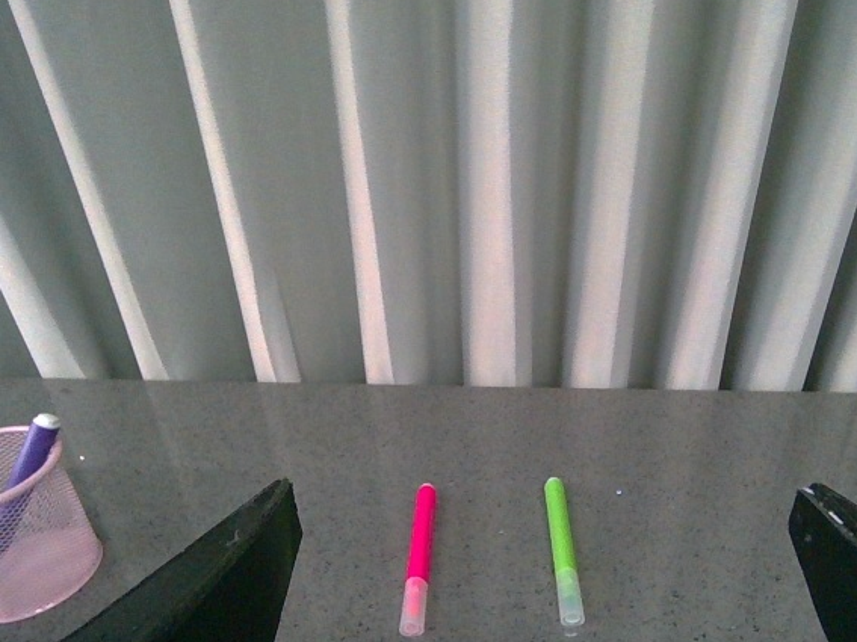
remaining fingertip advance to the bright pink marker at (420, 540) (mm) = 245
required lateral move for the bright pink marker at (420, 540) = left
